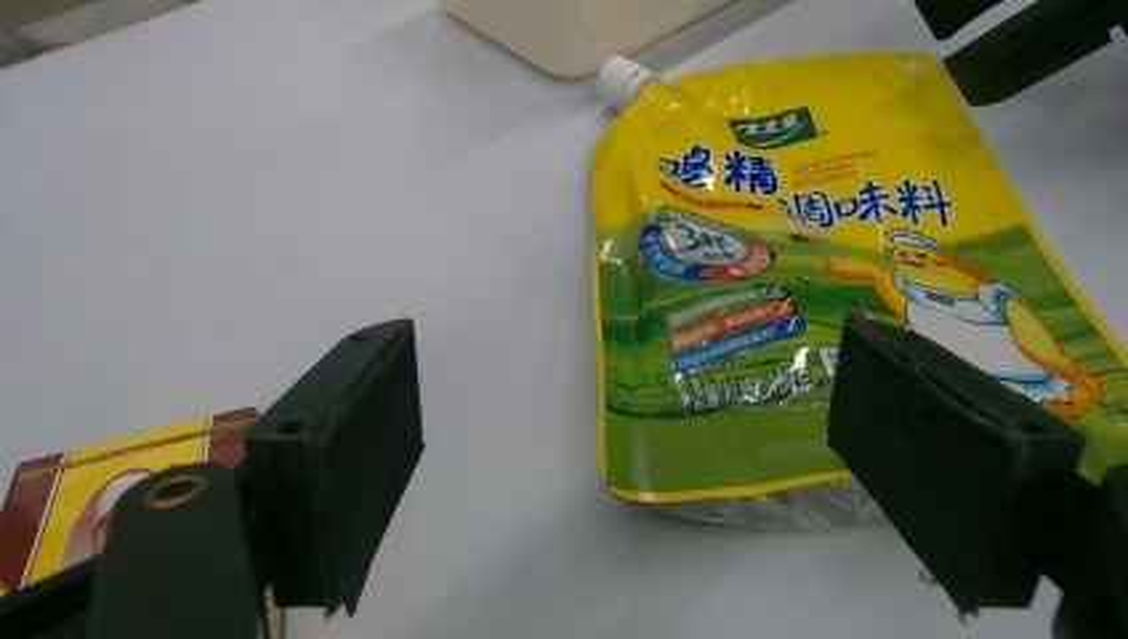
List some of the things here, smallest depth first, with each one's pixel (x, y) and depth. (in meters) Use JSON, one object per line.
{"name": "brown yellow box", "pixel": [57, 509], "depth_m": 0.137}
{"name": "yellow green seasoning pouch", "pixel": [740, 211], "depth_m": 0.200}

